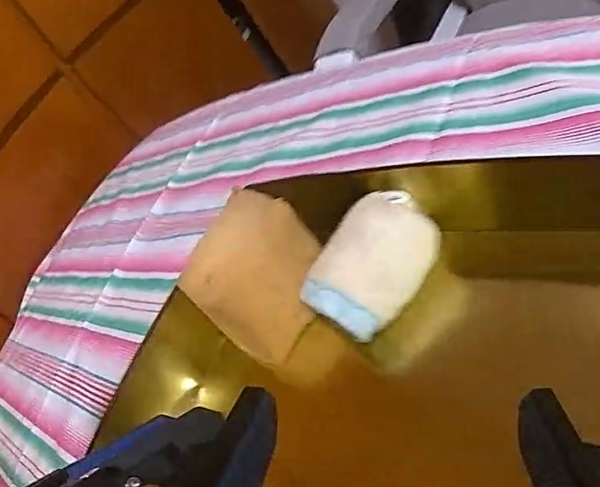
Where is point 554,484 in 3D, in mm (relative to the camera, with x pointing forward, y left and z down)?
(80, -46, 46)

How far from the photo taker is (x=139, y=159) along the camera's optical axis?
0.688 m

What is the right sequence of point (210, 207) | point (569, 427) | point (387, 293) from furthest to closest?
1. point (210, 207)
2. point (387, 293)
3. point (569, 427)

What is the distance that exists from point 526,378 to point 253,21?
1.115 meters

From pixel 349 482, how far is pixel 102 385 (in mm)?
255

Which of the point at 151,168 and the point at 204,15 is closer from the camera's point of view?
the point at 151,168

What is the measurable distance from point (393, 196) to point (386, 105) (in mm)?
172

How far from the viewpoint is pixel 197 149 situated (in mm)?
573

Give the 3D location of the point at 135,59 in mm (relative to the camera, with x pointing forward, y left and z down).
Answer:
(893, 323, -347)

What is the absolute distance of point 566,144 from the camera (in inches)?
10.28

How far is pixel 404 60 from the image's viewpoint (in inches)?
17.23

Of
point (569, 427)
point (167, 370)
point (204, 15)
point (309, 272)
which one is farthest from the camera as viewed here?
point (204, 15)

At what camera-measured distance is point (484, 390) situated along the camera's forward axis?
203mm

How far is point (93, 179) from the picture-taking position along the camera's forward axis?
2.745ft

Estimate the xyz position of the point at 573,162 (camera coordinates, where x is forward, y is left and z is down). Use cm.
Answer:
(19.5, -11.6, -3.7)

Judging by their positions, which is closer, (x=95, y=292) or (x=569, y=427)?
(x=569, y=427)

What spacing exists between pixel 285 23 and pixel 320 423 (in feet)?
3.800

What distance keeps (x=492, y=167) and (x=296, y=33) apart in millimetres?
1134

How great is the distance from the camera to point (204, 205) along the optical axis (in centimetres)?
47.4

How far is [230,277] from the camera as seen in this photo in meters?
0.267

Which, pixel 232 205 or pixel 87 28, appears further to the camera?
pixel 87 28

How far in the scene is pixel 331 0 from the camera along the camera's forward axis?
1341mm

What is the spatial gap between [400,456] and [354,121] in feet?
0.928
